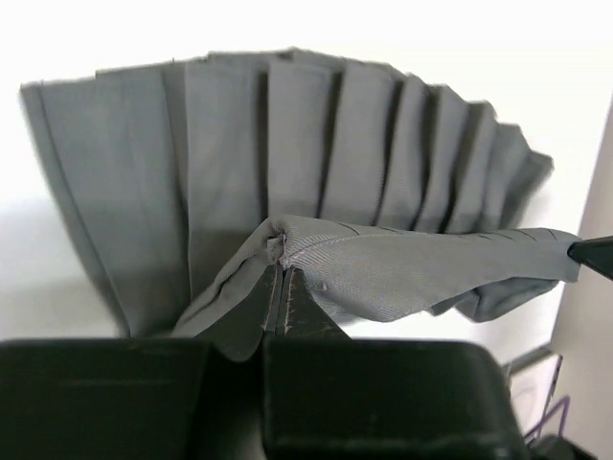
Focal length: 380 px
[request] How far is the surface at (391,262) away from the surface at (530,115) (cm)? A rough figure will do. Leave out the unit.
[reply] 38
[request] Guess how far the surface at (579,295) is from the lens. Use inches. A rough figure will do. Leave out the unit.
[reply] 27
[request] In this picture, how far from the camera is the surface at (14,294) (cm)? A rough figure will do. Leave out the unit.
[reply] 20
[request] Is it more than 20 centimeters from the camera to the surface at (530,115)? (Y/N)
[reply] Y
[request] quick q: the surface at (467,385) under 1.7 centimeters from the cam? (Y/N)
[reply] N
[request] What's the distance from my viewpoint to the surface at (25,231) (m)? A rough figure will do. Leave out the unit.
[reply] 0.19
